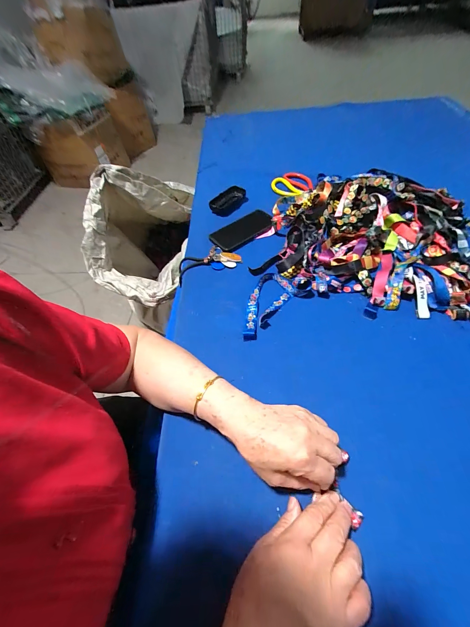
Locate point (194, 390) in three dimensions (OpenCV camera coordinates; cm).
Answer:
(-5.4, 10.3, 35.4)

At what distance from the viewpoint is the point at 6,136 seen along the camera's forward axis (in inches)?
74.87

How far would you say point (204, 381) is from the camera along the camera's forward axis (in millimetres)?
360

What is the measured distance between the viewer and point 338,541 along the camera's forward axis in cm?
27.0

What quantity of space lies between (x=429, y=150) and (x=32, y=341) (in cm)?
151.4

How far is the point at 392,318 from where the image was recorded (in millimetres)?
477

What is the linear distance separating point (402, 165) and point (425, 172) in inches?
4.47

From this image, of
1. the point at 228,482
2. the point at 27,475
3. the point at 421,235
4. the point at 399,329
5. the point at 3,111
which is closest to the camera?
the point at 27,475

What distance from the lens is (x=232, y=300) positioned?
525mm

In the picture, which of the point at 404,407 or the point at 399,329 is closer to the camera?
the point at 404,407

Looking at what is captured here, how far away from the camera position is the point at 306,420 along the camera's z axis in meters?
0.315

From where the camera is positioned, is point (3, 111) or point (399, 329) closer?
point (399, 329)

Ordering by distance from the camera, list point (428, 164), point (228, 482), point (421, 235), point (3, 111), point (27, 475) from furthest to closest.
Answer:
point (3, 111) → point (428, 164) → point (421, 235) → point (228, 482) → point (27, 475)

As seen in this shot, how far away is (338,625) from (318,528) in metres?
0.066

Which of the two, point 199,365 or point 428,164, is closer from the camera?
point 199,365

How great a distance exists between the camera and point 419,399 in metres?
0.415

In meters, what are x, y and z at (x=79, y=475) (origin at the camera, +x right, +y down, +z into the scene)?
(-0.142, 0.148, 0.243)

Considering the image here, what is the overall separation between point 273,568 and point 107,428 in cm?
21.7

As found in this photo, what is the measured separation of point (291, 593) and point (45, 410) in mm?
276

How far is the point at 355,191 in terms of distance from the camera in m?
0.591

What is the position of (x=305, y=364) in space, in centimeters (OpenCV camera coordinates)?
(12.5, 9.1, 47.0)

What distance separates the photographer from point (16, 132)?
188.6 cm

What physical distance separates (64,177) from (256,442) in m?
2.657
